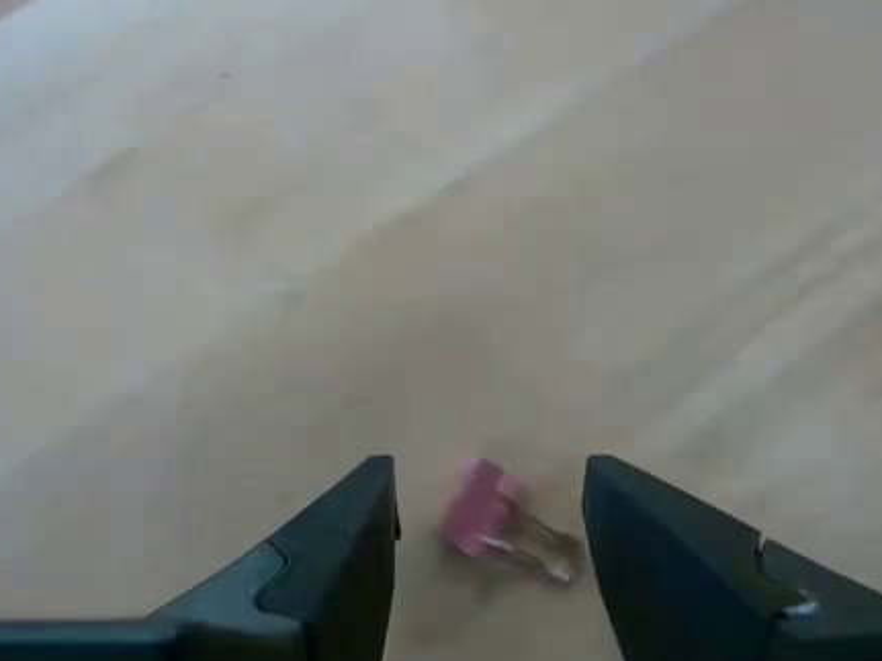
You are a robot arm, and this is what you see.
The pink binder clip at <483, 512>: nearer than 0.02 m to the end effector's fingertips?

yes

